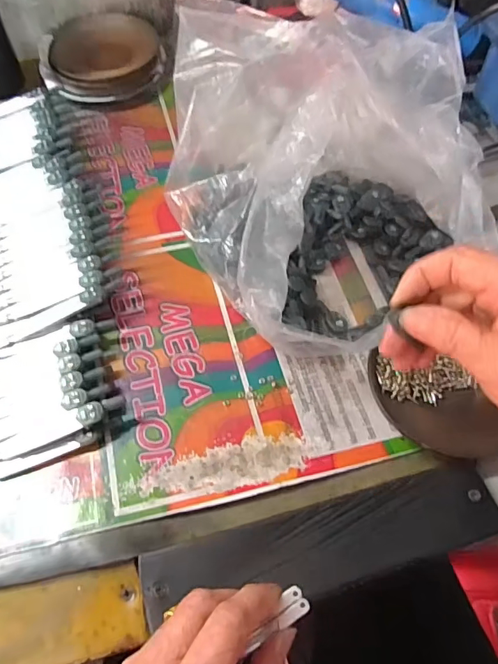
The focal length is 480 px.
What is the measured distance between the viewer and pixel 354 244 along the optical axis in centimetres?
43.1

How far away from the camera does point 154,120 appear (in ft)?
1.68

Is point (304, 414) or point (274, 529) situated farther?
point (304, 414)

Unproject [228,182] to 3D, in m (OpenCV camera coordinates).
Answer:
(-0.017, -0.121, 0.400)

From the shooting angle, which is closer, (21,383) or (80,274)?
(21,383)

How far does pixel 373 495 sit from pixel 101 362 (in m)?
0.22

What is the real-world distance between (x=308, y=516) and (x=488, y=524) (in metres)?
0.11

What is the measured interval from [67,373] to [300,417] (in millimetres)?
169

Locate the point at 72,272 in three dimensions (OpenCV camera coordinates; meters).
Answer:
(-0.138, -0.045, 0.374)

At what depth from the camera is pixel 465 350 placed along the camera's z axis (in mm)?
244

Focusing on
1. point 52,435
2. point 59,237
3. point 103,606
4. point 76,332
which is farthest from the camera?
point 59,237

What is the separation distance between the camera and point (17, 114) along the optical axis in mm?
471

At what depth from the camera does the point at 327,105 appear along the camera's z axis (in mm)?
344

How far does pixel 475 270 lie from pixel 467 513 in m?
0.15

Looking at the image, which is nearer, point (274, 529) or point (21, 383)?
point (274, 529)

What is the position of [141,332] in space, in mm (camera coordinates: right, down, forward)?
(-85, 1, 377)

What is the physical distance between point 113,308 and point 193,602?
0.23 metres

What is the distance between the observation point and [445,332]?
0.821ft

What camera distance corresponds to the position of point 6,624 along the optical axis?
0.27m

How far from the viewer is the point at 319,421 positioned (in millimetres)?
343

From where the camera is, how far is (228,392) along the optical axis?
35.2 centimetres

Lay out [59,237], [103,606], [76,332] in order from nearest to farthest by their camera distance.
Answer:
[103,606]
[76,332]
[59,237]

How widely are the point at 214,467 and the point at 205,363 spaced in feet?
0.27
